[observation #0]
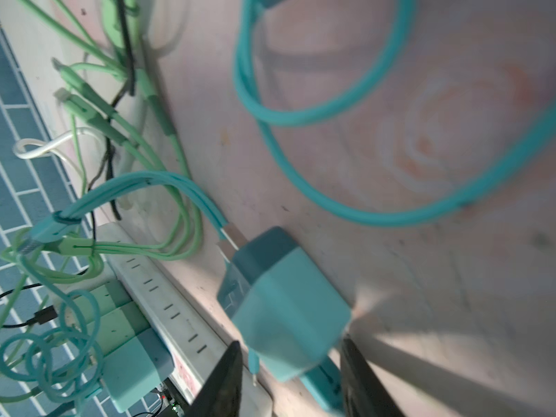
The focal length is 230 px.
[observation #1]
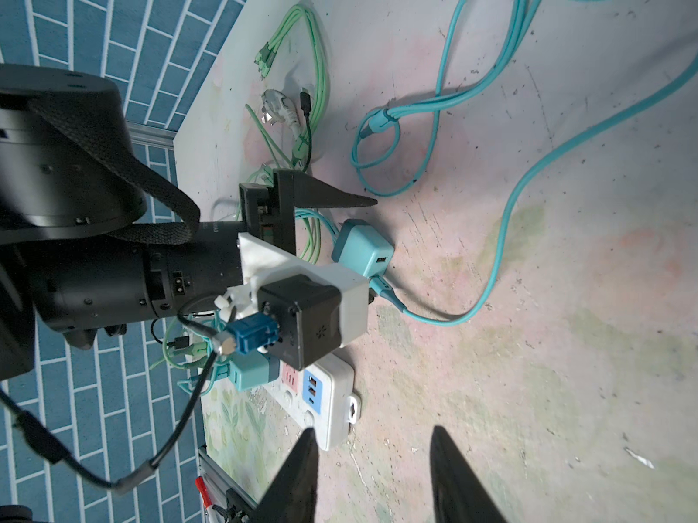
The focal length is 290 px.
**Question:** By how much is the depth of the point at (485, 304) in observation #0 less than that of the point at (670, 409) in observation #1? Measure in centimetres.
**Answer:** 6.8

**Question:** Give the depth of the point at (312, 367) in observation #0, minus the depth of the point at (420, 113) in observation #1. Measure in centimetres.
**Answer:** -14.7

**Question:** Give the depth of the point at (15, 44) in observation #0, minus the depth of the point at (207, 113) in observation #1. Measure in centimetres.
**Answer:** -17.2

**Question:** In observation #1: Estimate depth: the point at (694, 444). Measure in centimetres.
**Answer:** 12.0

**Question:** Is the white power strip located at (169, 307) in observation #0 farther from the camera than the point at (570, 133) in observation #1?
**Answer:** yes

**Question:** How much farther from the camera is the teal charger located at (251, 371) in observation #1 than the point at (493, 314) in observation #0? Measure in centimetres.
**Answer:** 26.7

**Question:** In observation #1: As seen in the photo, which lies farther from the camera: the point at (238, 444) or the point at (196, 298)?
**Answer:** point at (238, 444)

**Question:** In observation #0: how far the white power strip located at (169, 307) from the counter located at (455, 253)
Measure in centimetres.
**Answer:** 22.4

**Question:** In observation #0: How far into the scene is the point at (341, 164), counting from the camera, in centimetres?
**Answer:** 7.4

